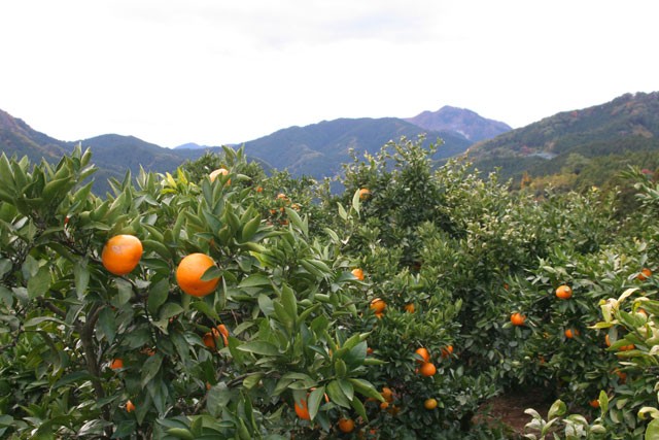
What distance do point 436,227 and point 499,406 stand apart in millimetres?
1932

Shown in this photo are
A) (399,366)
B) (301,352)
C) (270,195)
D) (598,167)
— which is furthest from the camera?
(598,167)

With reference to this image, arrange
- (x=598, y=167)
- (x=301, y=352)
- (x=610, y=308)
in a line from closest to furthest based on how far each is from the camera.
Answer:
(x=301, y=352) < (x=610, y=308) < (x=598, y=167)

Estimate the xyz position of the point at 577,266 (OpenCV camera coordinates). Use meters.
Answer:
(1.61, 0.30, 2.85)

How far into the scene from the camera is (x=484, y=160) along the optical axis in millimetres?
73188

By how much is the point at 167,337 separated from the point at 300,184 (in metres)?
6.19

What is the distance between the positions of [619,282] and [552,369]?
2.95 ft

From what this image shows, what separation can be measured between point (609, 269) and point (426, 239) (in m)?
1.60

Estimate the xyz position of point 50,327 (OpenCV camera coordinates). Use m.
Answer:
(-1.10, 0.42, 1.73)

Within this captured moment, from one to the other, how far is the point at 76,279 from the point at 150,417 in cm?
65

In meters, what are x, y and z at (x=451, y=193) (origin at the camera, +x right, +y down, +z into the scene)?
(1.35, -0.30, 4.84)

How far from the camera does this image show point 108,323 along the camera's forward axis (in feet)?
4.33

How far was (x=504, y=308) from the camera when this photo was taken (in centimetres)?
350

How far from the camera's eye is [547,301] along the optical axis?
330cm

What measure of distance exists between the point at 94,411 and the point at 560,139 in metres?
89.1

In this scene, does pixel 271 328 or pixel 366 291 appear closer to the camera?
pixel 271 328

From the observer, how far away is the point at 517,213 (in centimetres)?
429

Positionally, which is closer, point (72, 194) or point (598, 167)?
point (72, 194)

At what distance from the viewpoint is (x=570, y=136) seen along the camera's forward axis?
78938 mm

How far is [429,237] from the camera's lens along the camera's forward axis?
13.9ft

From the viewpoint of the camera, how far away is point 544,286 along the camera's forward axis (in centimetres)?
320

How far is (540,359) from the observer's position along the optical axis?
337 cm

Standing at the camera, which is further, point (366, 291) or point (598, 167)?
point (598, 167)
